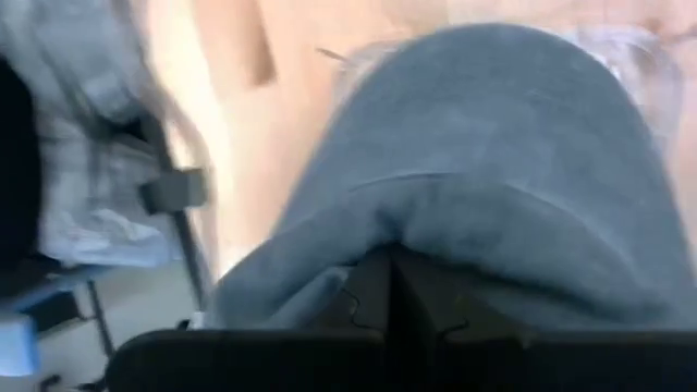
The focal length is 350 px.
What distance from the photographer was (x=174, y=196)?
0.242 meters

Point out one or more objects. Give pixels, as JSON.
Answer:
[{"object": "grey hat", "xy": [490, 163]}]

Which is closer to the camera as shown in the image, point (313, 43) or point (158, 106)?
point (313, 43)

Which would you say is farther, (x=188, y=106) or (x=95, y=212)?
(x=95, y=212)

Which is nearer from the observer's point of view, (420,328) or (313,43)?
(420,328)

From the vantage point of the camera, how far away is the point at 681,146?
13.2cm

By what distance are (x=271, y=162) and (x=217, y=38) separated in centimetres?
7.8

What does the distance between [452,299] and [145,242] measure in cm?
64.9

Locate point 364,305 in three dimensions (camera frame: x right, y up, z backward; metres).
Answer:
(0.003, -0.020, -0.066)

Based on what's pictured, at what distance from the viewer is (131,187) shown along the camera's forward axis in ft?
1.917

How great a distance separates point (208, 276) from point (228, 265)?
24 millimetres

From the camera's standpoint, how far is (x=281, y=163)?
20.7 cm

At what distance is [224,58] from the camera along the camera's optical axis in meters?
0.203

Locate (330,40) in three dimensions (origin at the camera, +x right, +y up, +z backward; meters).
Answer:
(-0.010, 0.079, -0.176)

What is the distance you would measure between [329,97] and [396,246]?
10.9 centimetres

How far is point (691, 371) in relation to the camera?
0.108ft

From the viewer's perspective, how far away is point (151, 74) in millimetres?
228

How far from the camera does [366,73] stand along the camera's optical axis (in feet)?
0.566
